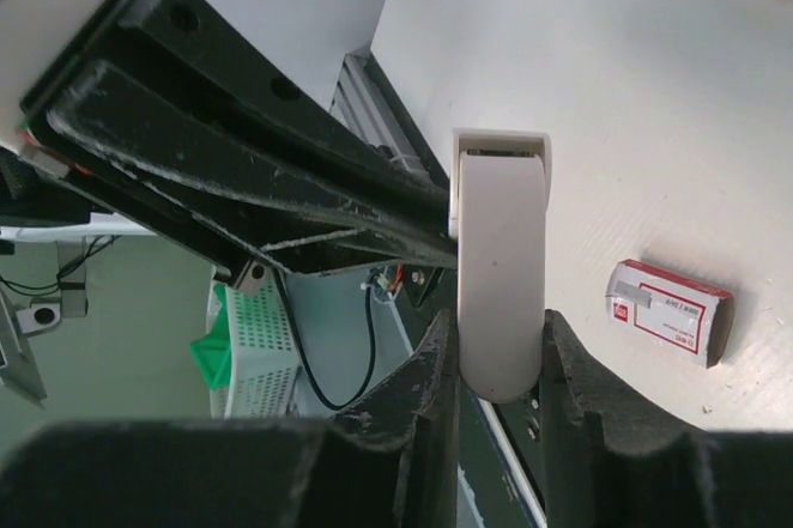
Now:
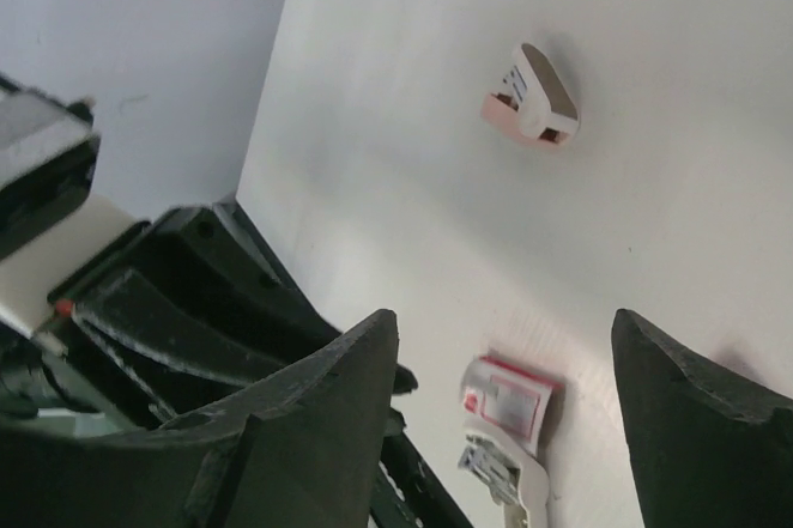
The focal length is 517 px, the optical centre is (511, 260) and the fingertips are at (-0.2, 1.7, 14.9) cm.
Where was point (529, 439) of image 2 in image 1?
[696, 352]
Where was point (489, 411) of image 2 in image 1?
[643, 321]
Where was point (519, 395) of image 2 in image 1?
[677, 307]
